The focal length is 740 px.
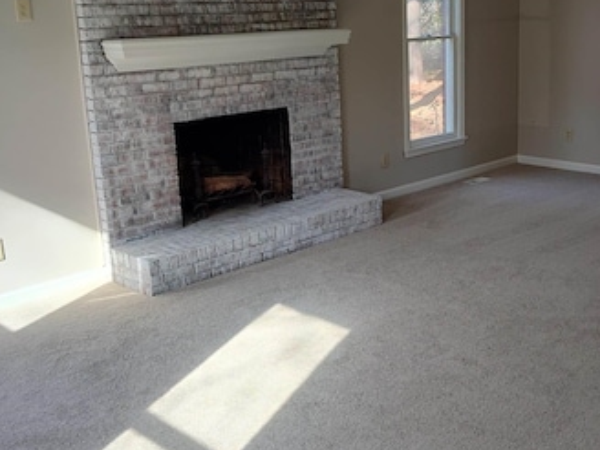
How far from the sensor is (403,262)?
14.8ft

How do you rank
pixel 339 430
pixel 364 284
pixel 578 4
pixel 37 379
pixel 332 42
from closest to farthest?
pixel 339 430 → pixel 37 379 → pixel 364 284 → pixel 332 42 → pixel 578 4

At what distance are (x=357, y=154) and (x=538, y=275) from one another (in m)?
1.99

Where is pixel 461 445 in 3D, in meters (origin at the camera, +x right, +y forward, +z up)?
(0.58, 2.65, -0.79)

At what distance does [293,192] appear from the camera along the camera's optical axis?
531 cm

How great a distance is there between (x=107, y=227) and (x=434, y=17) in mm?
3217

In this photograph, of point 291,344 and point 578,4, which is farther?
point 578,4

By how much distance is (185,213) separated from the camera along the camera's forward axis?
4.93 metres

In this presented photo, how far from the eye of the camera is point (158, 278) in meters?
4.27

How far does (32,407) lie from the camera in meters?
3.21

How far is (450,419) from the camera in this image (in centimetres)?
282

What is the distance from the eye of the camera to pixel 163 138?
4.58 meters

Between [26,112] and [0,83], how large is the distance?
0.19 m

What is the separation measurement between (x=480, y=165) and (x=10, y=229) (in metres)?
4.08

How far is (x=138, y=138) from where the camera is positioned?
448 centimetres

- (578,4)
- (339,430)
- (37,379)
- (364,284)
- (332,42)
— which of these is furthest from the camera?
(578,4)

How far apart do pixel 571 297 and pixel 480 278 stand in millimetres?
548

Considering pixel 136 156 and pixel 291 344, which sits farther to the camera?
pixel 136 156

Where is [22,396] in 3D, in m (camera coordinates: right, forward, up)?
(-1.12, 3.30, -0.70)

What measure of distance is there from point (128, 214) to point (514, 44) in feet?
13.2

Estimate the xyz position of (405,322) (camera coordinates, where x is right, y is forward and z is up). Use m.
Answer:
(0.53, 3.69, -0.49)

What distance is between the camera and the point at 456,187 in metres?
6.22

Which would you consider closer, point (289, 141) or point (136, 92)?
point (136, 92)
